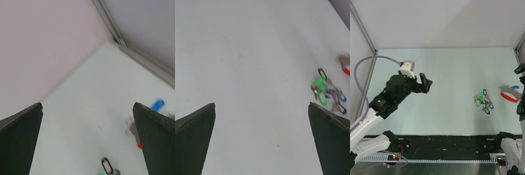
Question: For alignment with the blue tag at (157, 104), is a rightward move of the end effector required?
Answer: Yes

